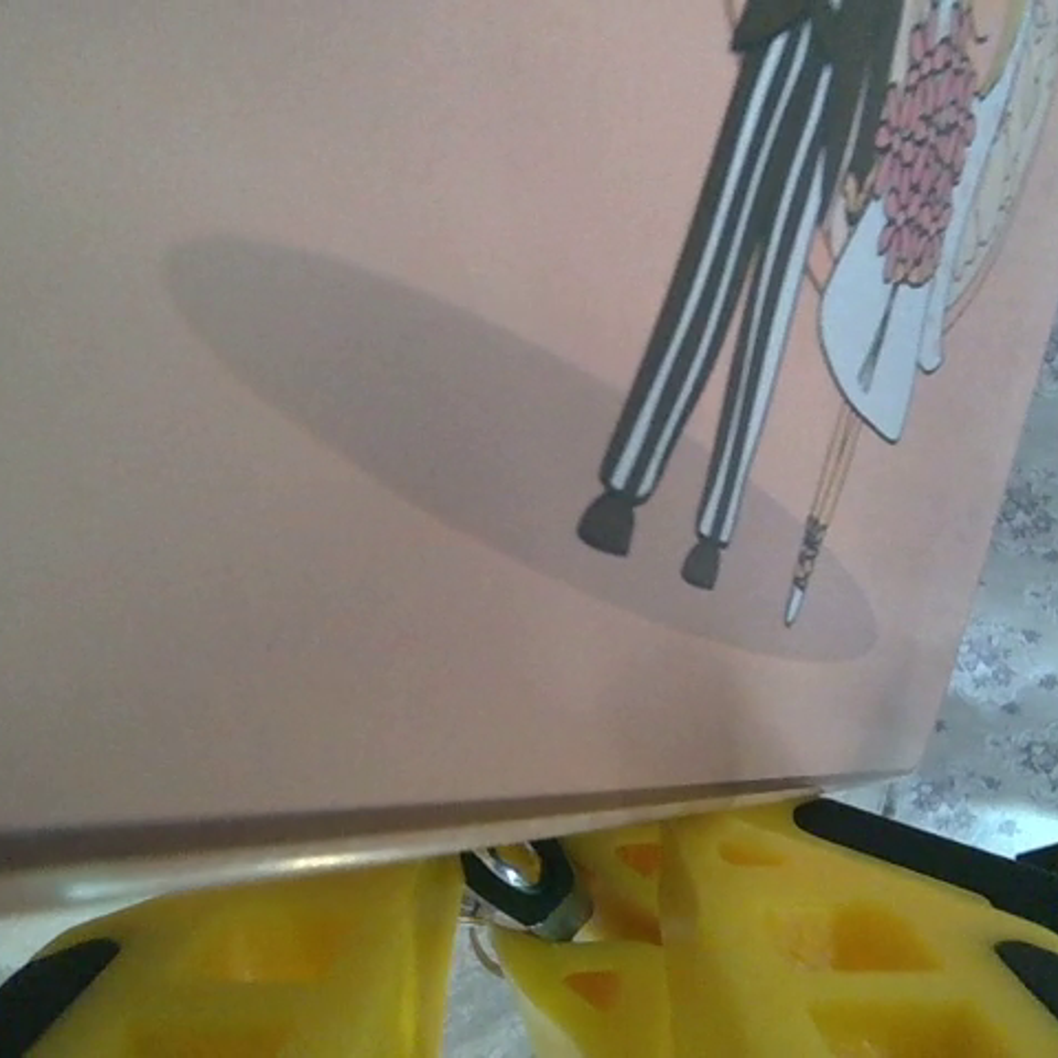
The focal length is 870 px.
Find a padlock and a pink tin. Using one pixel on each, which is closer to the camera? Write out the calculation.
Padlock: at (527, 889), depth: about 10.3 cm
Pink tin: at (270, 331), depth: about 4.5 cm
Depths: 4.5 < 10.3
Closer: pink tin
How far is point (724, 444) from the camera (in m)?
0.079
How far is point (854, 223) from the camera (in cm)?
8.6
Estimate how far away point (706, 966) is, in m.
0.066
